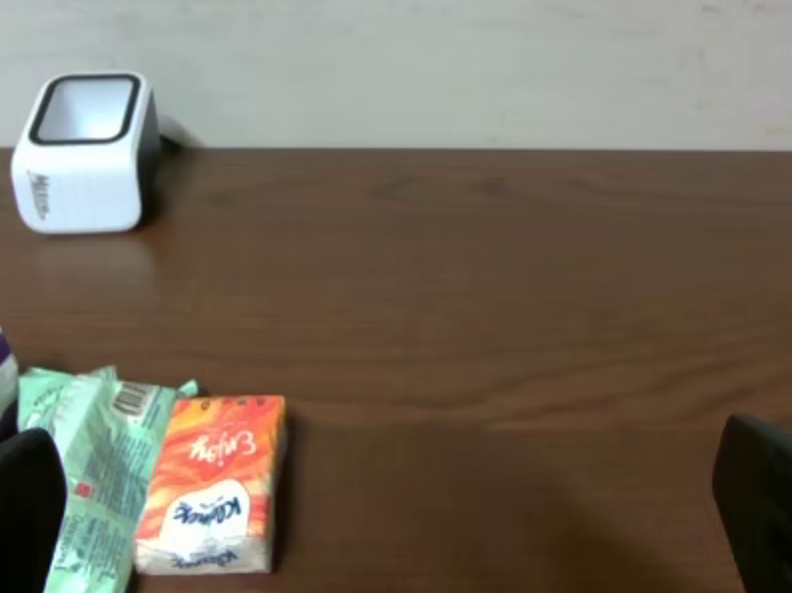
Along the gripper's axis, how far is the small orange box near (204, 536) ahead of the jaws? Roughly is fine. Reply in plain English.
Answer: Counting only the direction the gripper points, the small orange box near (204, 536) is ahead of the jaw tips by 10cm.
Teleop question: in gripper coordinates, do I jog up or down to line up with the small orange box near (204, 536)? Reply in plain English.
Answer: For pointing at the small orange box near (204, 536), the required vertical shift in the gripper's frame is down.
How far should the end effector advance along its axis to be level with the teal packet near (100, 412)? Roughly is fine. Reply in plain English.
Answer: Moving straight along its axis, the tool tip reaches the level of the teal packet near (100, 412) after 15cm.
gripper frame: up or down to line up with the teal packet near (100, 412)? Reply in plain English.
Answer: In the gripper's frame, pointing straight at the teal packet near (100, 412) requires the gripper to move down.
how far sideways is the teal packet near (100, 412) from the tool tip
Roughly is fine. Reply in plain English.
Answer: I need to move sideways to line up with the teal packet near (100, 412), and the move is 12cm to the left.
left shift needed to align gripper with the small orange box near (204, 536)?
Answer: yep
